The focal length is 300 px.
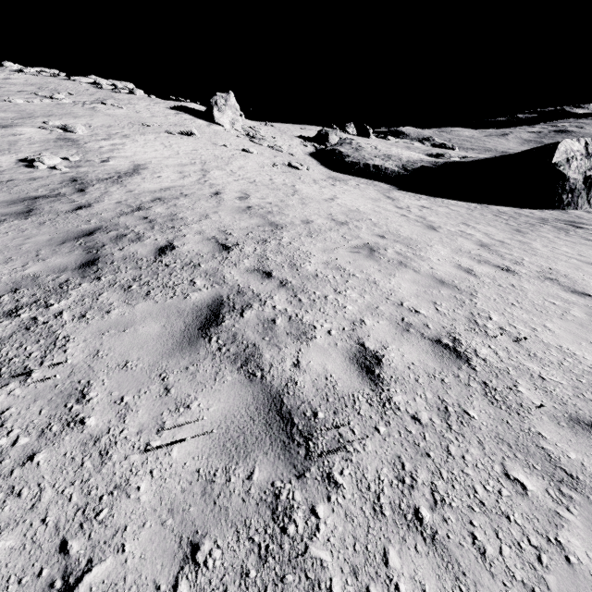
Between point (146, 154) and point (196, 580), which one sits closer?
point (196, 580)

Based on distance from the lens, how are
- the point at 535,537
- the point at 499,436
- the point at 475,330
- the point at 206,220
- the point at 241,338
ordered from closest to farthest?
the point at 535,537 → the point at 499,436 → the point at 241,338 → the point at 475,330 → the point at 206,220

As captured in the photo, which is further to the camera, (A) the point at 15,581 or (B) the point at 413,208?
(B) the point at 413,208

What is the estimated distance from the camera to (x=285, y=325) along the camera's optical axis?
11.9 feet

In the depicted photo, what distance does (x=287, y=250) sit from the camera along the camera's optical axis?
5.91 m

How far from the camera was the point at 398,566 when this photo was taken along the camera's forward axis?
1698mm

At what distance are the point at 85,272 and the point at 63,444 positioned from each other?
3079 millimetres

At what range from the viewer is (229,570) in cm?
163

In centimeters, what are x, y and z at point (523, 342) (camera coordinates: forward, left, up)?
(374, -287, -59)

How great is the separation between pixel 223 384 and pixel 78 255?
4001 millimetres

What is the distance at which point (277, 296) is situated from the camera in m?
4.20

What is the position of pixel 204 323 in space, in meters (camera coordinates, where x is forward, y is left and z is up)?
(3.55, 1.09, -0.33)

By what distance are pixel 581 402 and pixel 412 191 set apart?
22.4 metres

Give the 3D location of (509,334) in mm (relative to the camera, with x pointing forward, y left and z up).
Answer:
(3895, -2805, -505)

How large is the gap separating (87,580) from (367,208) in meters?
11.7

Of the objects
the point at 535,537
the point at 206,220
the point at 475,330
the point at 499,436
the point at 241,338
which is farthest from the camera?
the point at 206,220

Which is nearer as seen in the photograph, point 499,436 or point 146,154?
point 499,436

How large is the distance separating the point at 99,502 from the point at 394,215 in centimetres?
1093

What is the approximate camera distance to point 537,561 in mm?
1766

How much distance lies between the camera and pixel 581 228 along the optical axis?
48.4 feet

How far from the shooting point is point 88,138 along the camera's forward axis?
15914 mm

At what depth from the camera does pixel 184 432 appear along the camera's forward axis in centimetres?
232

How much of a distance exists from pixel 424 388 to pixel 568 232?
1519 cm
